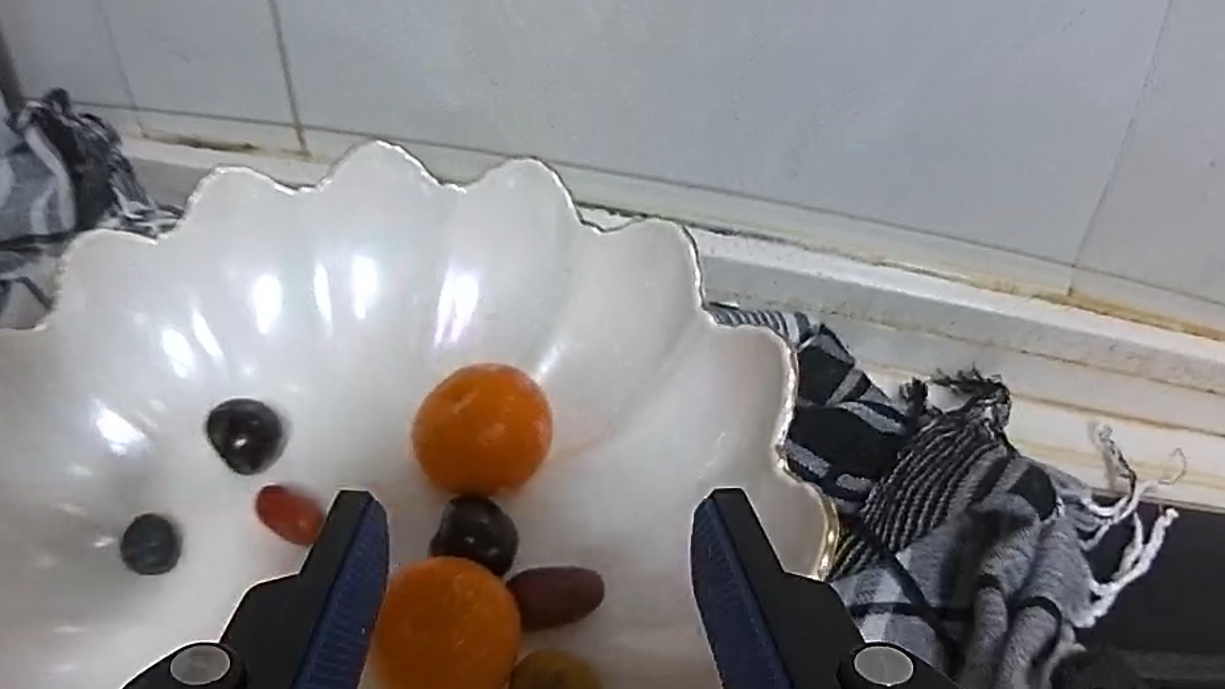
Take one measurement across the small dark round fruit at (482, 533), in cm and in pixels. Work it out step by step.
True size ≈ 2.5 cm
Opposite edges: (441, 519), (518, 546)
Size in pixels = √((518 - 441)² + (546 - 519)²) = 82 px
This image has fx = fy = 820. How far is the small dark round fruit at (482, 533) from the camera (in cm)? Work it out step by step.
Distance from the camera = focal length × true size / size in pixels = 820 × 2.5 / 82 = 25.0 cm
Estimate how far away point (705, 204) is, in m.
0.319
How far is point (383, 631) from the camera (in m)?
0.208
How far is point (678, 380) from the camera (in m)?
0.272
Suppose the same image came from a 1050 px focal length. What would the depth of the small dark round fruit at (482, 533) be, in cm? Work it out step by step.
Distance from the camera = focal length × true size / size in pixels = 1050 × 2.5 / 82 = 32.0 cm
